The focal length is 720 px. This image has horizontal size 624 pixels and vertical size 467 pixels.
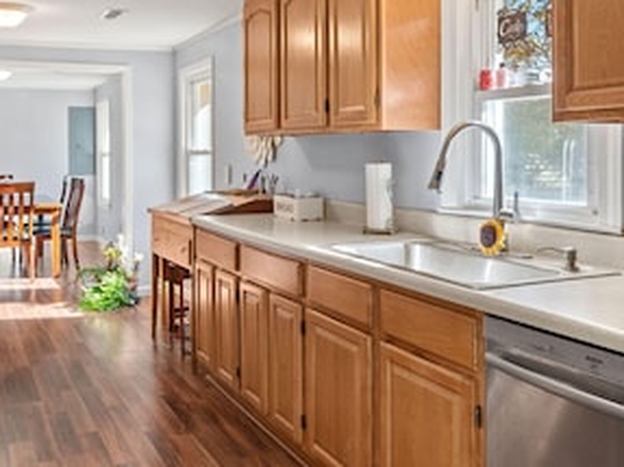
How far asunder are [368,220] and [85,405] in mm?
1611

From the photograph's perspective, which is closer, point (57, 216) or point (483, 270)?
point (483, 270)

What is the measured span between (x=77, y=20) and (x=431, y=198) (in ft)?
10.3

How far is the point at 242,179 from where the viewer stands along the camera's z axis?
199 inches

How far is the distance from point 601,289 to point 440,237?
1036 millimetres

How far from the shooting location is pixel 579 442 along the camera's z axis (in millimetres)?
1664

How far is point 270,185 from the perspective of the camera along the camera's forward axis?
4559mm

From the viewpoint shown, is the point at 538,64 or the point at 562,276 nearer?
the point at 562,276

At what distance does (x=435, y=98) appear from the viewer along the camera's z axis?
9.63 ft

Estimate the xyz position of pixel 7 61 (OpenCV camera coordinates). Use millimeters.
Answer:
(-2528, -1425, 5659)

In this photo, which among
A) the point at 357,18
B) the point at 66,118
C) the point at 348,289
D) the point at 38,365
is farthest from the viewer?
the point at 66,118

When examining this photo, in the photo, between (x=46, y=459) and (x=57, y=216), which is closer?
(x=46, y=459)

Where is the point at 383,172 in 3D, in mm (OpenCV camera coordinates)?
(291, -263, 3083)

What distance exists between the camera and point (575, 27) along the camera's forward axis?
1.95 meters

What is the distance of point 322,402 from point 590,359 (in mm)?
1247

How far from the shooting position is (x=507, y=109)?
2803mm

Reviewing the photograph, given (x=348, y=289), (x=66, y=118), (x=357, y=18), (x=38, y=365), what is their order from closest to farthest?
(x=348, y=289) < (x=357, y=18) < (x=38, y=365) < (x=66, y=118)

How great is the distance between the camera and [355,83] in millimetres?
2946

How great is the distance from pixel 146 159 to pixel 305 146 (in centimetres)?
271

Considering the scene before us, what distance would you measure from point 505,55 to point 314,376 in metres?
1.40

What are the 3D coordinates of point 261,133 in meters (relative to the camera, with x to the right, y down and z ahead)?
(-0.27, -0.53, 3.76)

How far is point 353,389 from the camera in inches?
97.5

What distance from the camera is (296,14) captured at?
3.34 meters
